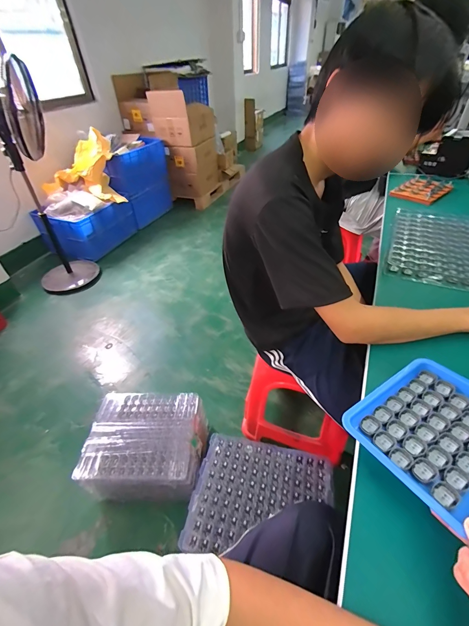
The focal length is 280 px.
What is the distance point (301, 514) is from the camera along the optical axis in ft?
1.35

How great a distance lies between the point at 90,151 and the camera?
6.967 ft

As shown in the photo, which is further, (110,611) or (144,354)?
(144,354)

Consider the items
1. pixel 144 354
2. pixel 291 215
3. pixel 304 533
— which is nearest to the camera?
pixel 304 533

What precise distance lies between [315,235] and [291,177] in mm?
112

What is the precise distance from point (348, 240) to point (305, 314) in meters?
1.00

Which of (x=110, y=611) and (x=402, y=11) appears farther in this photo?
(x=402, y=11)

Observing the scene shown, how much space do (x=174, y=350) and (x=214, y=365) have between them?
236 mm

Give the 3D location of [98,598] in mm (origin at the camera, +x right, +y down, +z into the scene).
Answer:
(-104, 218, 214)

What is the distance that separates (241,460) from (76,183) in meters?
2.32

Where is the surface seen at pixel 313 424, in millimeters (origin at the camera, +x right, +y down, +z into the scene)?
(344, 482, 1214)

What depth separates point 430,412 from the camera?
40.9cm

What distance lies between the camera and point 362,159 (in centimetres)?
51.5

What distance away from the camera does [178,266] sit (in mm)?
2107

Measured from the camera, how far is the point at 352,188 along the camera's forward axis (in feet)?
4.57

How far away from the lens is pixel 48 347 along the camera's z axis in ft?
5.20

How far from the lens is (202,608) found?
0.840 ft

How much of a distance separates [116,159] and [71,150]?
323mm

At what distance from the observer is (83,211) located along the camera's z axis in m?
2.01

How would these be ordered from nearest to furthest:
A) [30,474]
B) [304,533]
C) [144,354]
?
[304,533], [30,474], [144,354]

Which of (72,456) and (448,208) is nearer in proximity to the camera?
(448,208)

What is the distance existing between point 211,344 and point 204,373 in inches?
6.84

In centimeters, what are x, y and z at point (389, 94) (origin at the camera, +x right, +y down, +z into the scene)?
(24.7, -34.8, 44.6)
